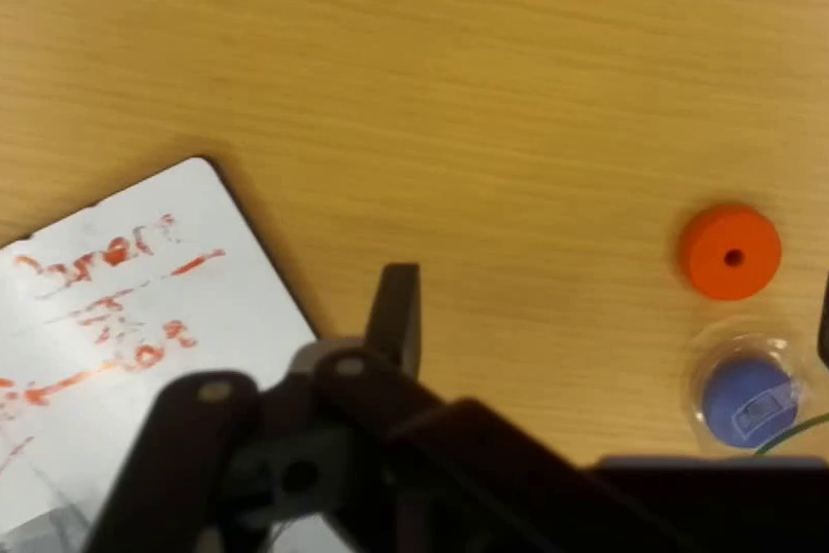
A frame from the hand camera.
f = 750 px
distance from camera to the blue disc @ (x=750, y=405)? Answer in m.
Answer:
0.300
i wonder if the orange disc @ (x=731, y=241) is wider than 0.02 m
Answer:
Yes
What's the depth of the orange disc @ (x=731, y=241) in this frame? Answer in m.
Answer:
0.279
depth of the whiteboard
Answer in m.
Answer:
0.282
